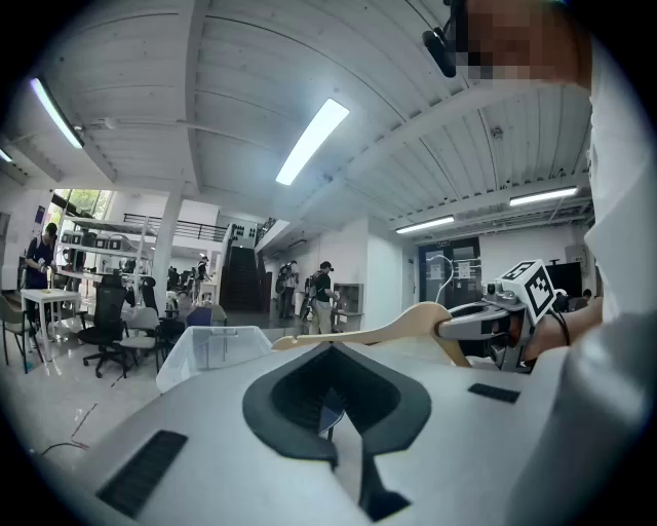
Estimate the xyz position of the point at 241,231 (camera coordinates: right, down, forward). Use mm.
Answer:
(-5340, -1938, 8871)

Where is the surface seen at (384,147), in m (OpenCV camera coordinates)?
(0.629, -1.271, 1.419)

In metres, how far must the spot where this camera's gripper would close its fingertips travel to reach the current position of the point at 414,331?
0.145

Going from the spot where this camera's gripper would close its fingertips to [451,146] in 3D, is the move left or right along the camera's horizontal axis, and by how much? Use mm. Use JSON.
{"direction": "right", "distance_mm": 1482}

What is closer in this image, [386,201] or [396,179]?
[396,179]

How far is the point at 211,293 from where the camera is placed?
381.7cm

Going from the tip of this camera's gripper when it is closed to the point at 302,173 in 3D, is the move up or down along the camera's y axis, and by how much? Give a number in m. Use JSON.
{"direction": "up", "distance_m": 1.421}

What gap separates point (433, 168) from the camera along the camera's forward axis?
1741mm

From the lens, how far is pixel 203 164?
1.765 metres

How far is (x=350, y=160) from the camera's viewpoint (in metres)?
1.862

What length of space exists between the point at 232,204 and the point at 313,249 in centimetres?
272.7

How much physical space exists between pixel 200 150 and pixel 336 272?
3.568m

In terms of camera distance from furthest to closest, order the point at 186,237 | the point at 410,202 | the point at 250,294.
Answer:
the point at 186,237 → the point at 250,294 → the point at 410,202

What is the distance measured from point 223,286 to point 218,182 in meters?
3.185

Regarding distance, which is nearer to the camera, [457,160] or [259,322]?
[457,160]

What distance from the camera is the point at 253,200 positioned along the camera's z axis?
2819mm

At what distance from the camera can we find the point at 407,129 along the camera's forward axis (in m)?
1.169

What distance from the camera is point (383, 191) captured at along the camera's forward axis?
2.479m

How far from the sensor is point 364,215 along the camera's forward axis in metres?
3.313

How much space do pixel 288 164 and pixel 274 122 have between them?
526 millimetres

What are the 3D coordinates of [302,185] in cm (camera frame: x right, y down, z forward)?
(-42.8, -132.8, 248.1)

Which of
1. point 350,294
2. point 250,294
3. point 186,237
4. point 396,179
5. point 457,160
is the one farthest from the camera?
point 186,237

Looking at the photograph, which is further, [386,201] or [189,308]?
[189,308]

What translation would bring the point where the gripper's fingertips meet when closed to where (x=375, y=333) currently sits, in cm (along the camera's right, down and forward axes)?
(6.1, 4.9, 9.8)

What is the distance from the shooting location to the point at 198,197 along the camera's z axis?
90.14 inches

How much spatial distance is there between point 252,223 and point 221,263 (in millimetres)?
6026

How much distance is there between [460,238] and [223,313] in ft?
18.764
